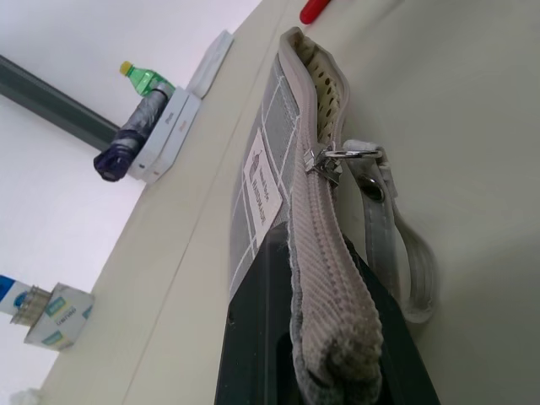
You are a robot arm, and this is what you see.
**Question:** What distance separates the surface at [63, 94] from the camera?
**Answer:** 83.9 cm

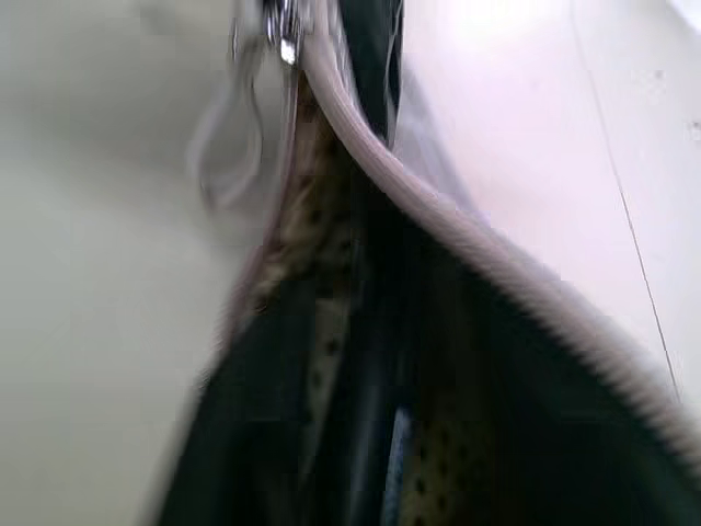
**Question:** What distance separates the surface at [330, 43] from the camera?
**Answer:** 7.6 cm

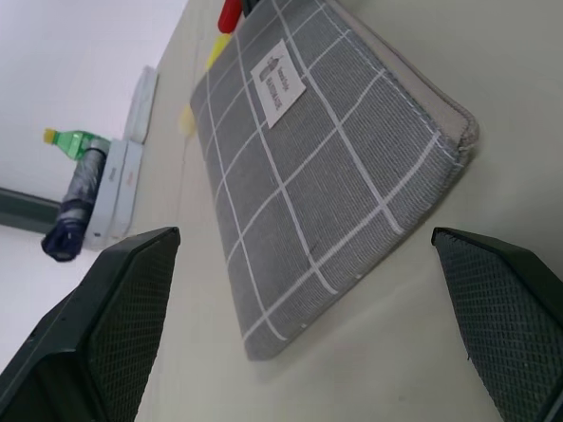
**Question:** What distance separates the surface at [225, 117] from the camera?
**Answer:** 21.5 cm

